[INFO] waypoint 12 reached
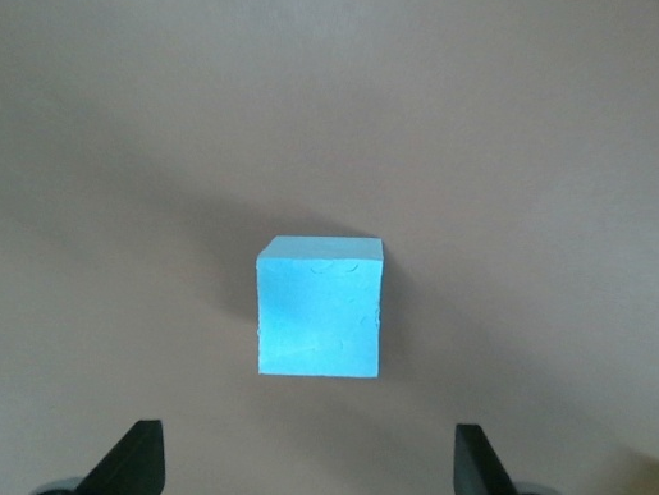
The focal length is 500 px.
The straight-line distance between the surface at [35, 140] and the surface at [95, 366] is 14.3 cm.
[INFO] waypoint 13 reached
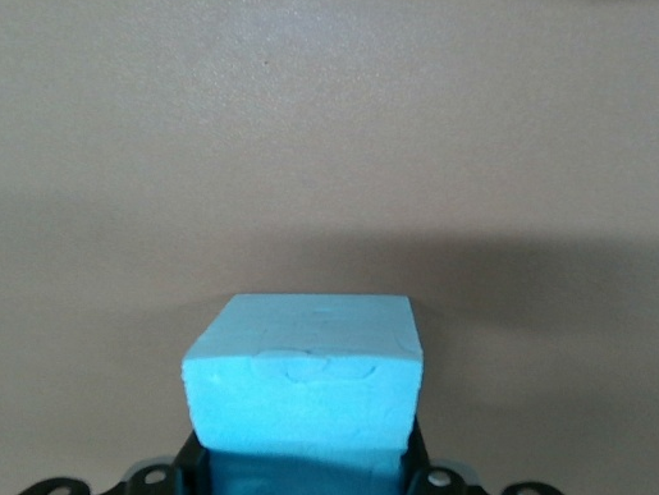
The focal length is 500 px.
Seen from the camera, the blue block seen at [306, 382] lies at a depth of 12.4 cm.
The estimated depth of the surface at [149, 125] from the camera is 18.2 cm.
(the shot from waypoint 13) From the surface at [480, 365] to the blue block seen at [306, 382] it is 8.2 cm.
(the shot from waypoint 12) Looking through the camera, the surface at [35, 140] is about 29.2 cm away.
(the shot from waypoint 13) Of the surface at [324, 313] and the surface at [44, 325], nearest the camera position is the surface at [324, 313].
